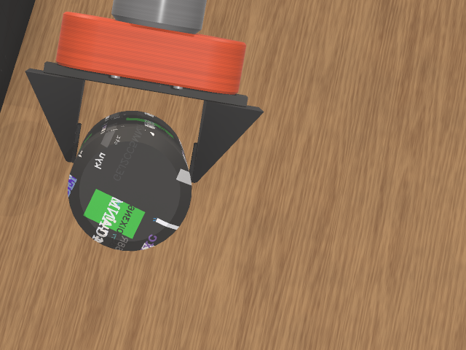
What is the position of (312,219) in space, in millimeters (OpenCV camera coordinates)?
(103, 58, 1859)

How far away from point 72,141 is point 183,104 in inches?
46.28

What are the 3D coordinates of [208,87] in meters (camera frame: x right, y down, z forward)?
(-0.013, -0.047, 0.766)

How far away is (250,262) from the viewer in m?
1.841

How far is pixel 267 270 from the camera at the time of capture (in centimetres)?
183.4

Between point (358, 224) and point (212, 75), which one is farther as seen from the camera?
point (358, 224)

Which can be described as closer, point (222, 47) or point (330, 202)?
point (222, 47)

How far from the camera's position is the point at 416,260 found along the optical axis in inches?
71.65

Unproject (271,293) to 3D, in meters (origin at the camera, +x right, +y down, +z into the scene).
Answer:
(0.049, 0.150, 1.820)

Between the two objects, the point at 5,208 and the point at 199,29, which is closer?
the point at 199,29

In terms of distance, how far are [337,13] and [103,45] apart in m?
1.261

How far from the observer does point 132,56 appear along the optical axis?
0.761 metres

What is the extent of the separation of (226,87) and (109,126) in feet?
0.220

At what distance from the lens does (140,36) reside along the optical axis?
760 millimetres

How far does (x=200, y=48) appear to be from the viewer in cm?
76.3

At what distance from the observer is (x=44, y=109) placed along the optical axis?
773mm

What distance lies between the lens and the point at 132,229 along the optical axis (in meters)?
0.723

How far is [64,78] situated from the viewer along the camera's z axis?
76.5cm

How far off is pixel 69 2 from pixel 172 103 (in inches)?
9.01

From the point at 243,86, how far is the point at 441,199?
315 millimetres

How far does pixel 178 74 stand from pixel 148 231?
0.304 ft
